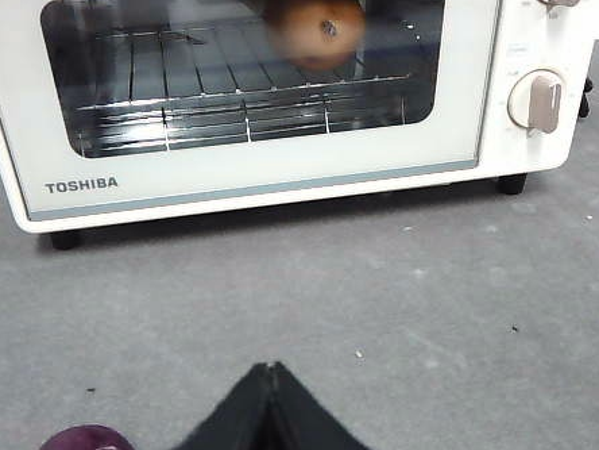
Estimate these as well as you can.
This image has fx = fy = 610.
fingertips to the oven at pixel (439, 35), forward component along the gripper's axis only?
27.9 centimetres
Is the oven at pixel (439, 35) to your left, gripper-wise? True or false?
false
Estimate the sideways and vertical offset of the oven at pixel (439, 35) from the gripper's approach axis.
right by 9.9 centimetres and up by 6.7 centimetres
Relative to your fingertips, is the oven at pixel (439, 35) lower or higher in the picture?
higher
